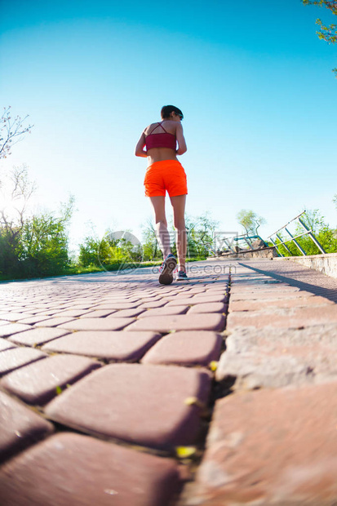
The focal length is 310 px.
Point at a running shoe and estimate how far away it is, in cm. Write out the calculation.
Location: (167, 269)
Edge pixels: (163, 284), (171, 254)
Apparent span = sqrt((171 - 163)^2 + (284 - 254)^2) = 31 px
Real span: about 18.0 cm
Depth = focal length * real span / apparent span = 310 * 18.0 / 31 = 180.0 cm
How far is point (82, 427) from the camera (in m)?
0.54
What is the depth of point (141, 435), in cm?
51.4
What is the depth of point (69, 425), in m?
0.54
